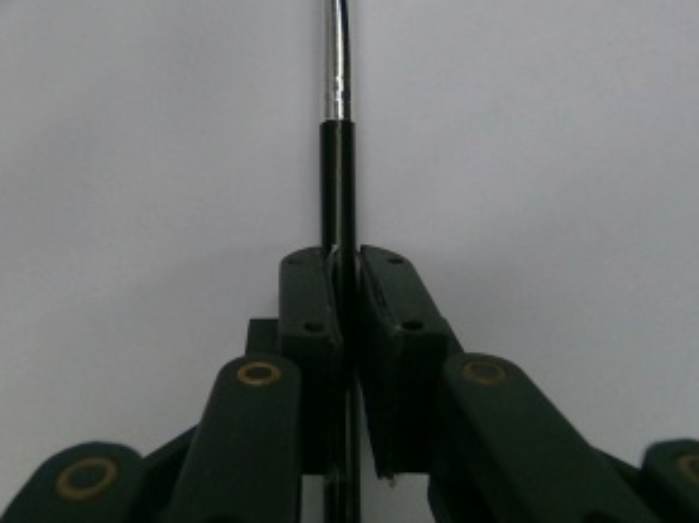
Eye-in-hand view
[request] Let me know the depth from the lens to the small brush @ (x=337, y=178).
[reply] 11.2 cm
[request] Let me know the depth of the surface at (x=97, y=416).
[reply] 10.6 cm
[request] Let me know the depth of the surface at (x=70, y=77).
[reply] 11.3 cm
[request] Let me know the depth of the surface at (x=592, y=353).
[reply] 11.4 cm
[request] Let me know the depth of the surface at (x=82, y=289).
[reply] 10.8 cm
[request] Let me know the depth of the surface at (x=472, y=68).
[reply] 12.0 cm
